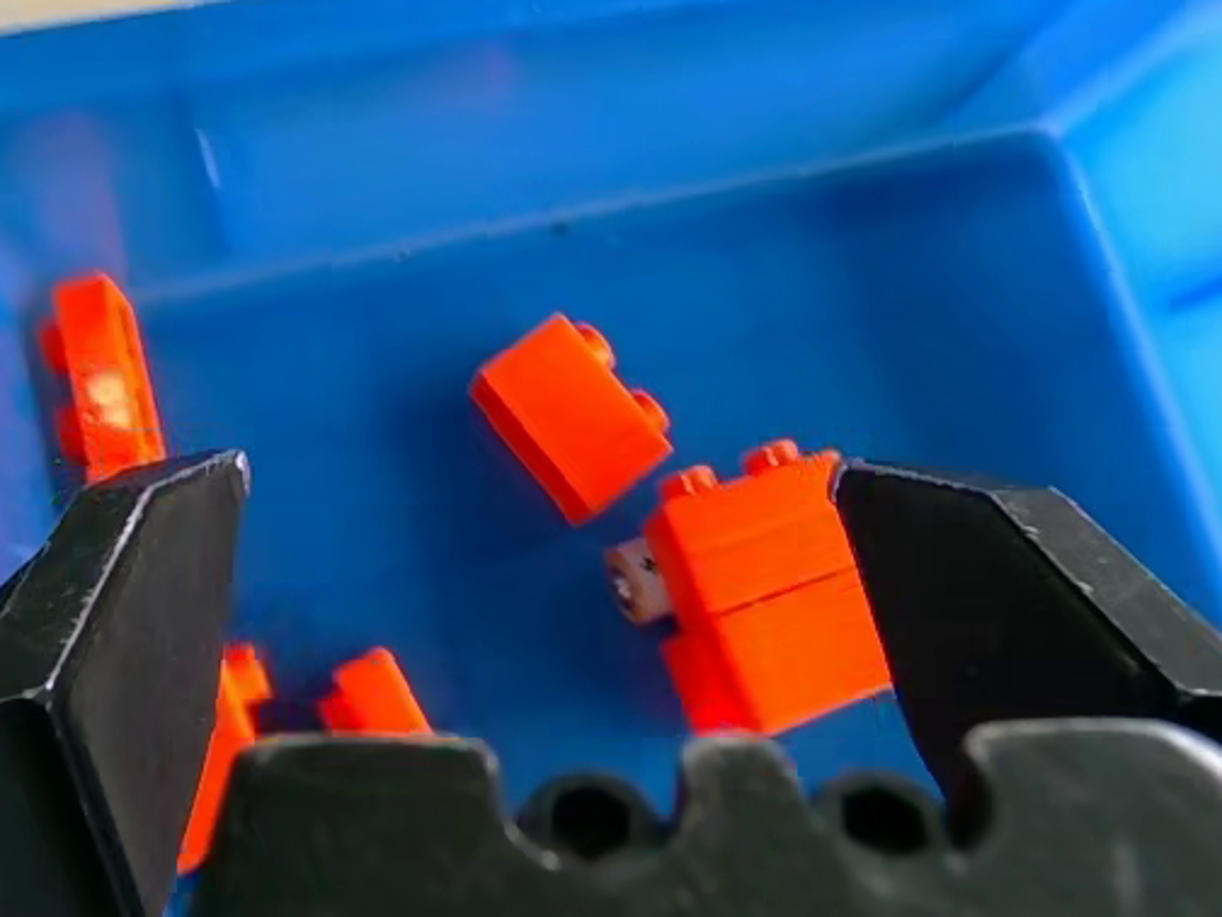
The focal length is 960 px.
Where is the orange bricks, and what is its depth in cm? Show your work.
Pixel: (566, 411)
Edge pixels: (514, 342), (633, 485)
Size in the image = sqrt((633 - 514)^2 + (485 - 342)^2) = 186 px
Actual size ≈ 3.0 cm
Distance = focal length * actual size / size in the image = 960 * 3.0 / 186 = 15.5 cm
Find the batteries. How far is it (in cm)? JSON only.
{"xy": [631, 583], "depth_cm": 16.0}
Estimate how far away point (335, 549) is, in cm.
16.3
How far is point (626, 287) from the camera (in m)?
0.180
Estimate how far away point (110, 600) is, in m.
0.067
